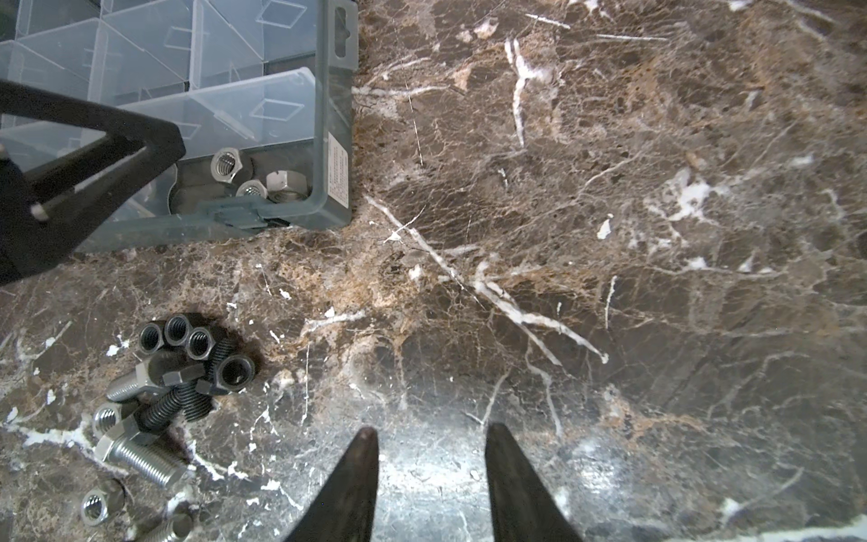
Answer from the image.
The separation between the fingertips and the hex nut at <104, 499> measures 0.26 meters.
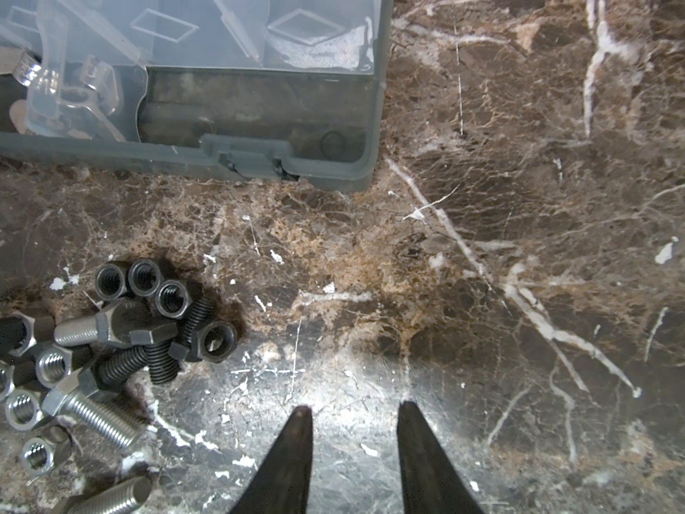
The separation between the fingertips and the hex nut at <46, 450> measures 0.22 meters.
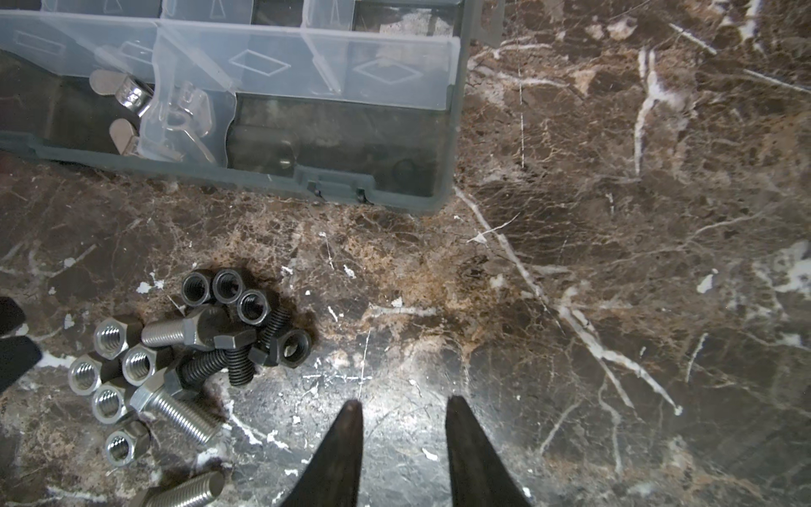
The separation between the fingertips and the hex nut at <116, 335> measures 0.22 meters.
